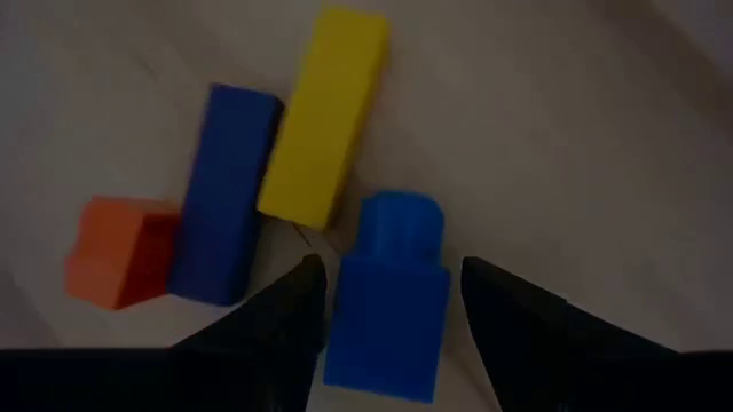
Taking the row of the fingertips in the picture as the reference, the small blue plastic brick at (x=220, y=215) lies above it.
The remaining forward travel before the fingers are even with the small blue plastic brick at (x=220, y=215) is 2 centimetres.
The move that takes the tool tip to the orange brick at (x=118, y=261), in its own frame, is 9 centimetres left, 0 centimetres up and 0 centimetres forward.
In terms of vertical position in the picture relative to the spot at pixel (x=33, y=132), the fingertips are further down.
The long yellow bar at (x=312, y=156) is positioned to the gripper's left.
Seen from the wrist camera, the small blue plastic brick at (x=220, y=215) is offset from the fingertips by 6 centimetres left.
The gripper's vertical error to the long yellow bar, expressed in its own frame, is 3 centimetres up.
